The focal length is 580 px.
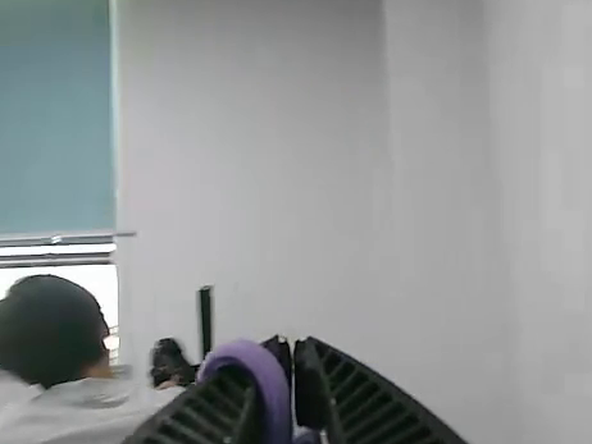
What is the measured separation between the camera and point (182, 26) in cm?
212.8

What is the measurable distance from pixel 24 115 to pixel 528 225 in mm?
1779

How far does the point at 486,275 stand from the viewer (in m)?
1.64

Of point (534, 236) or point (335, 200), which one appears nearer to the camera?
point (534, 236)

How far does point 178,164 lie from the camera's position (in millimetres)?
2058

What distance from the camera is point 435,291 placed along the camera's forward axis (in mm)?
1675

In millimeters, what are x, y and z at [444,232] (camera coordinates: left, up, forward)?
(-435, -30, 1678)

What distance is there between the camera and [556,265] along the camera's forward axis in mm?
1206

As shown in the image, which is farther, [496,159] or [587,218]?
[496,159]

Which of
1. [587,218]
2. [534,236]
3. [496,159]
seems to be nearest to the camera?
[587,218]

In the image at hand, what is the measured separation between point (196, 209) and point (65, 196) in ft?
1.56

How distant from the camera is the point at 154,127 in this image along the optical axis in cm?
209.5

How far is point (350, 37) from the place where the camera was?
2028 millimetres

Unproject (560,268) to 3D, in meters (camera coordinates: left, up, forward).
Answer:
(-0.557, -0.097, 1.191)

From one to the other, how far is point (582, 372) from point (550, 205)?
1.187 feet

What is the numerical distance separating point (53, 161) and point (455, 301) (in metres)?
1.48

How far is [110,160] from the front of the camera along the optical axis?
2.10m

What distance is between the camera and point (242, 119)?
204.6cm

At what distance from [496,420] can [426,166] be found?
0.75 m

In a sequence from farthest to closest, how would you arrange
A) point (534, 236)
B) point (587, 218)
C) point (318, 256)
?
point (318, 256)
point (534, 236)
point (587, 218)

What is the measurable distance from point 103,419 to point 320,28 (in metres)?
1.55

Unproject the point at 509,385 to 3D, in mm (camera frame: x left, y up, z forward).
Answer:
(-584, -449, 1543)
